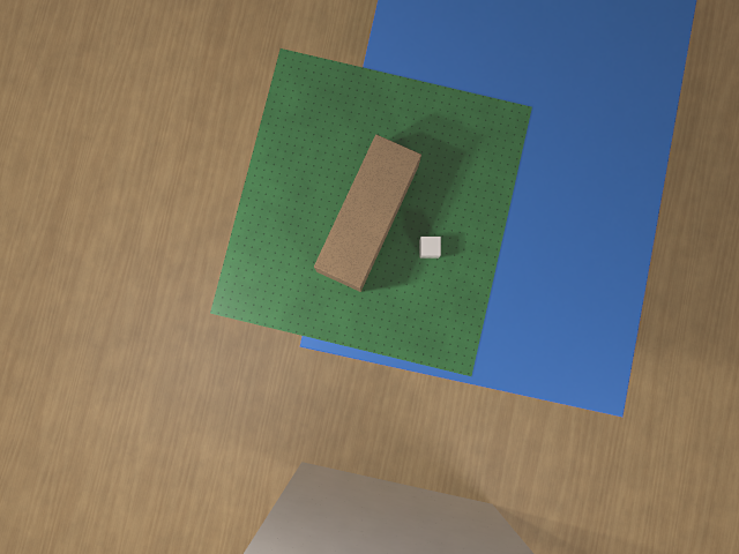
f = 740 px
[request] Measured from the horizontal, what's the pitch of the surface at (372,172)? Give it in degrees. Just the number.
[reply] 0
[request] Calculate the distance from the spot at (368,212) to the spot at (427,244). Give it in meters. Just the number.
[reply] 0.109
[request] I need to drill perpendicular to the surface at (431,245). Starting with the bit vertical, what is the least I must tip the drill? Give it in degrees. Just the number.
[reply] 0
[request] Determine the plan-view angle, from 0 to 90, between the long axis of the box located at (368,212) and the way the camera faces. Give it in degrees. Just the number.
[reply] 24
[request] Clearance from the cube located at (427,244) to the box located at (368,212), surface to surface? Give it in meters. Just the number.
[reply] 0.051
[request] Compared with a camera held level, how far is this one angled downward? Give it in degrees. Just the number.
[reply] 84
